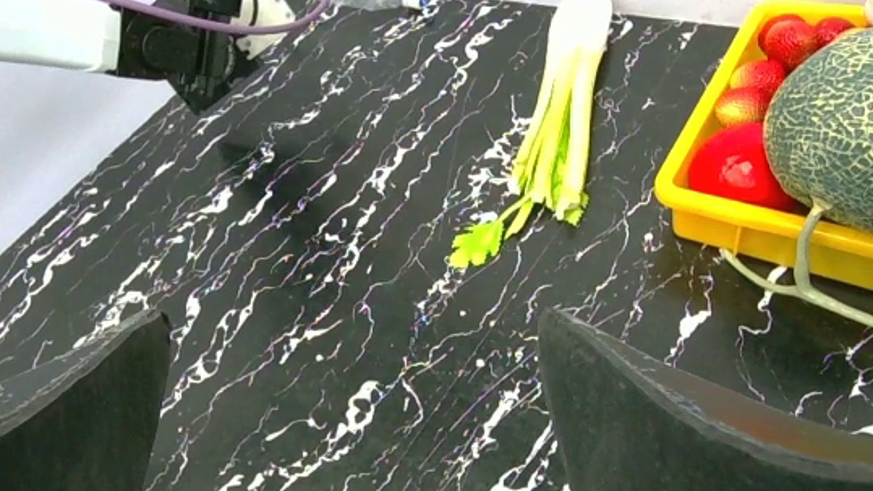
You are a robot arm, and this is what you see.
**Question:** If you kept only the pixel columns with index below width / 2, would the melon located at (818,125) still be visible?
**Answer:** no

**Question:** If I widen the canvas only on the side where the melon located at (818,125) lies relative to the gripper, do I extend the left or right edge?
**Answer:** right

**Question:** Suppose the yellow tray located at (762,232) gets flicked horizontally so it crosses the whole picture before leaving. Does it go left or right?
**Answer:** left

